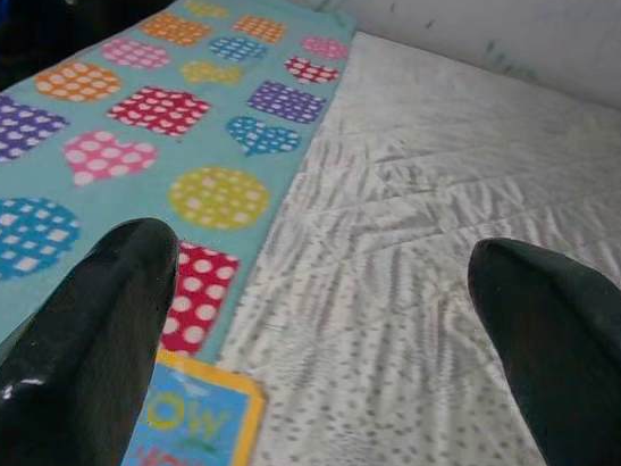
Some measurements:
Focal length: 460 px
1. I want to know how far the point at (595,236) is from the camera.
~76.8 cm
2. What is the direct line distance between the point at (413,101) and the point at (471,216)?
~38.9 cm
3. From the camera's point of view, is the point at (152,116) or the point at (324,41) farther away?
the point at (324,41)
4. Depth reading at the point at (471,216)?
~73.0 cm
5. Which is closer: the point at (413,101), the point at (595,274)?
the point at (595,274)
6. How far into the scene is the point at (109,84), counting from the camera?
~77.4 cm
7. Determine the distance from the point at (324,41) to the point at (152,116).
~58.8 cm
